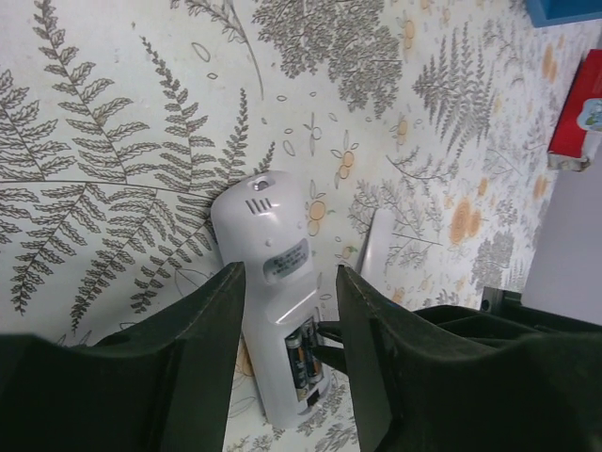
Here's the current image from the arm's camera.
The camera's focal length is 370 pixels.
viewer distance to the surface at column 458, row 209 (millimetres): 346
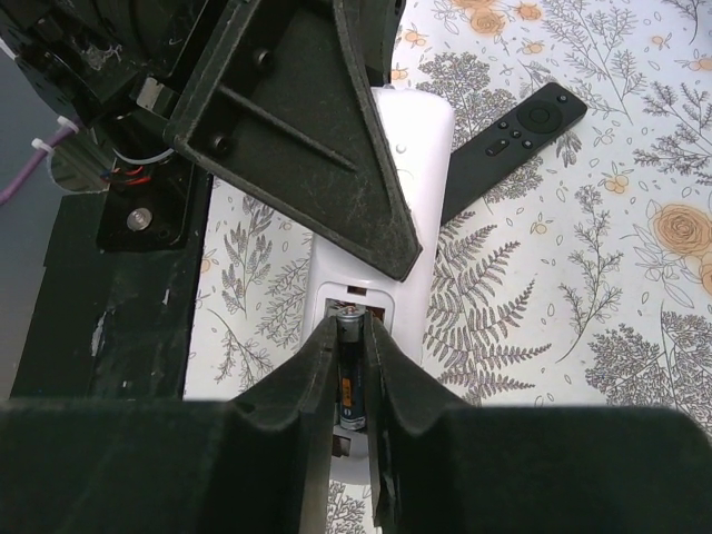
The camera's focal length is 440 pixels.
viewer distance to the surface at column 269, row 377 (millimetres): 94
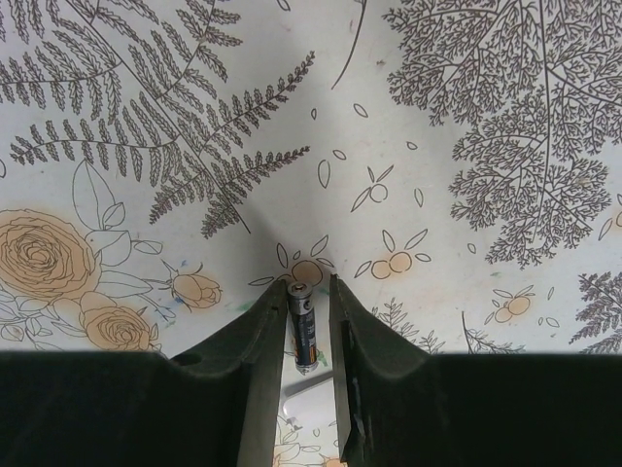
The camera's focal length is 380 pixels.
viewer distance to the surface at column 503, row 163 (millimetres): 132
